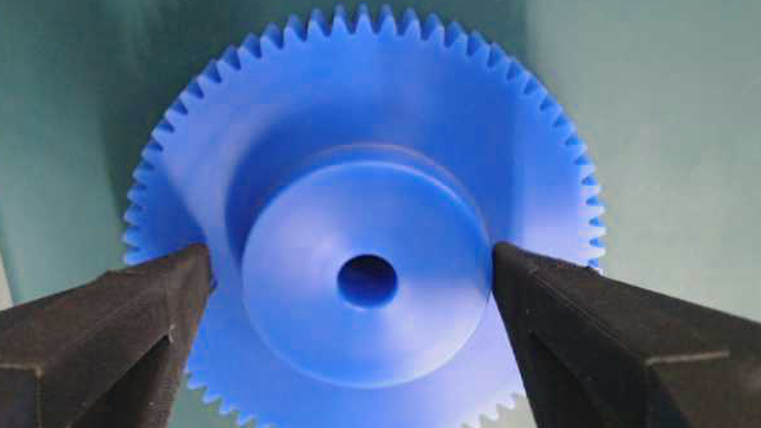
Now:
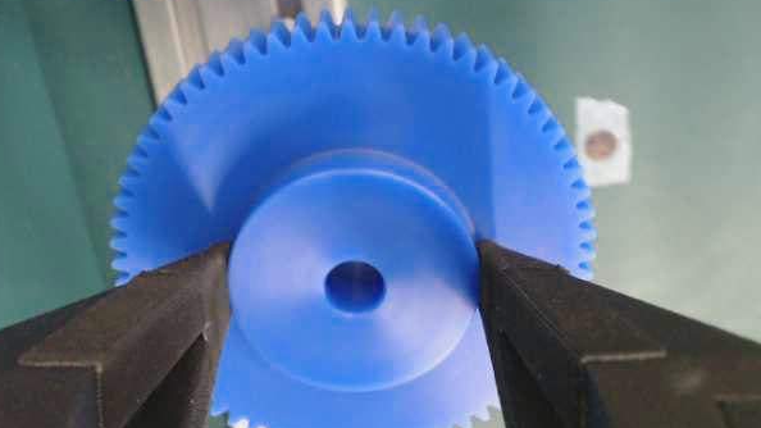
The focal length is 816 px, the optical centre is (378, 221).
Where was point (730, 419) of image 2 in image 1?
on the gripper
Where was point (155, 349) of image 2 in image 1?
on the gripper
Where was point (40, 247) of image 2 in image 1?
out of view
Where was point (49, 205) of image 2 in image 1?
out of view
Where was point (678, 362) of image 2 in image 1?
on the gripper
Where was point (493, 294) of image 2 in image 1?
on the gripper
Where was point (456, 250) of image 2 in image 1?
moved
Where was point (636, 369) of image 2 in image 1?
on the gripper
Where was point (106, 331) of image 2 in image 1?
on the gripper
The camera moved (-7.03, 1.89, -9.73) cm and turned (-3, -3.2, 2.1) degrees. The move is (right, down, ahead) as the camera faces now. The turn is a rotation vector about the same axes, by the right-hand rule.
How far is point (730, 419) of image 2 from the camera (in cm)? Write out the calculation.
Same point in image 1: it moves with the camera, so can't triangulate
Depth by eye ≈ 8.7 cm
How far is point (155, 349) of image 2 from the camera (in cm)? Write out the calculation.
Same point in image 1: it moves with the camera, so can't triangulate
Depth by eye ≈ 11.6 cm
